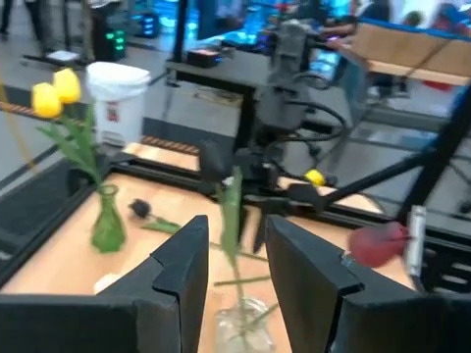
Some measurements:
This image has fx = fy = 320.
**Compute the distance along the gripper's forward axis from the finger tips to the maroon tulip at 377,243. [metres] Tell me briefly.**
0.118 m along the approach axis.

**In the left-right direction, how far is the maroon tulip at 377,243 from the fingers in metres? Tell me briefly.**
Close to 0.120 m to the right.

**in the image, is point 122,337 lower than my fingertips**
Yes.

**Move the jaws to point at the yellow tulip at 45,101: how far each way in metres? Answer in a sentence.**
Shift it 0.235 m to the left and 0.009 m up.

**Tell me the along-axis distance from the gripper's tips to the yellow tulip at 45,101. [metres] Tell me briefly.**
Still 0.346 m.

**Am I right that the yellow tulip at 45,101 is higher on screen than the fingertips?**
Yes.

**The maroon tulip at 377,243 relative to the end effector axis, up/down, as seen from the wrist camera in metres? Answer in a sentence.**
Go 0.075 m down.

